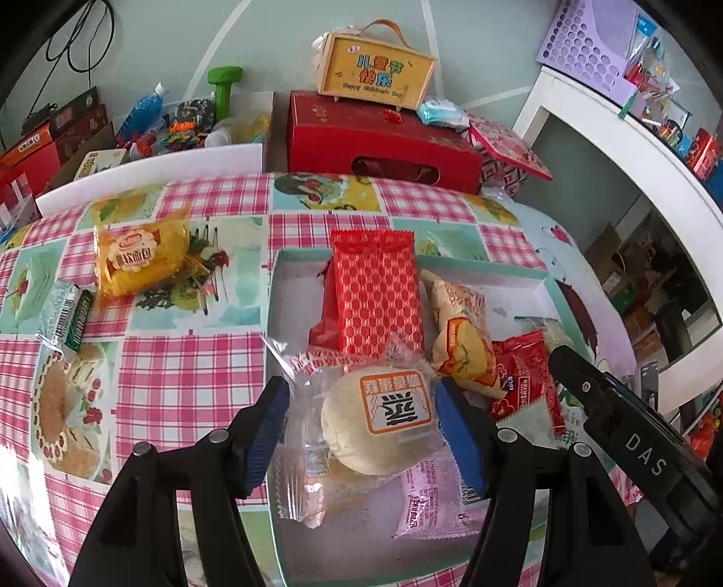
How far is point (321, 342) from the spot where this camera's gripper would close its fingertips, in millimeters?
62

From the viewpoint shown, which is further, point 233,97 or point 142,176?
point 233,97

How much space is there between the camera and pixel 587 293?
312 millimetres

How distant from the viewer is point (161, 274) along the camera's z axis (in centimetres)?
17.6

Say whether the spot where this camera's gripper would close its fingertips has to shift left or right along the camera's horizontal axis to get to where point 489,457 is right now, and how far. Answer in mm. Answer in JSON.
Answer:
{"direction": "right", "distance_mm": 37}

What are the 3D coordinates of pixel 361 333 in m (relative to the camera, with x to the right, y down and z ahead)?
(0.001, 0.014, 0.173)

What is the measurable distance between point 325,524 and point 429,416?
4.01 inches

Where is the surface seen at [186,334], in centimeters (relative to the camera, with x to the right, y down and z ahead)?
(-13.2, 1.8, 18.1)

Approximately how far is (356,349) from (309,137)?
1.036 feet

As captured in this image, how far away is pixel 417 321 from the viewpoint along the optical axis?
0.593 ft

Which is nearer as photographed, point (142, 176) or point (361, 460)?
point (361, 460)

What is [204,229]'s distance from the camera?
0.227m

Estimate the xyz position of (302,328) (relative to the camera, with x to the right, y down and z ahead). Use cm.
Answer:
(-4.3, 1.3, 20.4)

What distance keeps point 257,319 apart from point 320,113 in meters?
0.362

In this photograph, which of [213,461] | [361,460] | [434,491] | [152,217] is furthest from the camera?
[152,217]

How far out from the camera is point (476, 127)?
1.411 feet

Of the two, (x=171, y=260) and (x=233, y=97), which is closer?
(x=171, y=260)

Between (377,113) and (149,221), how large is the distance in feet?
1.357

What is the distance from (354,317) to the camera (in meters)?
0.175

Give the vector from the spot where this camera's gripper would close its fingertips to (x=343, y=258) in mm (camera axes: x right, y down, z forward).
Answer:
(-11, -70, 54)

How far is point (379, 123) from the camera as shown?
0.377 m

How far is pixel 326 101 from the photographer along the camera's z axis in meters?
0.407

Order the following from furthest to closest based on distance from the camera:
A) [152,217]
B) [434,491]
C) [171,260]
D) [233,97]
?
[233,97] > [152,217] > [171,260] > [434,491]

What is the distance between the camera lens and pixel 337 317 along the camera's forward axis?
0.602 feet

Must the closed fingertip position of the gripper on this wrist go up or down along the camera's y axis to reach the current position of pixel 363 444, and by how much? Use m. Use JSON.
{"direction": "down", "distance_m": 0.019}

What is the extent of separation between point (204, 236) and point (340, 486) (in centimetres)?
23.4
